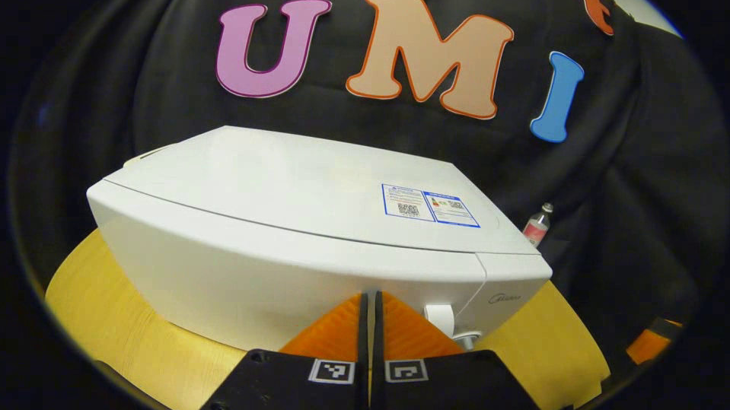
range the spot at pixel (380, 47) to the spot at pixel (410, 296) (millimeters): 513
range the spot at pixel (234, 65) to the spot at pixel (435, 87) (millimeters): 498
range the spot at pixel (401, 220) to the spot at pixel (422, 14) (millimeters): 517
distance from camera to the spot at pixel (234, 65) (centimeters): 45
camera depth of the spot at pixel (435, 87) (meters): 0.45
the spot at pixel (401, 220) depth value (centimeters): 18
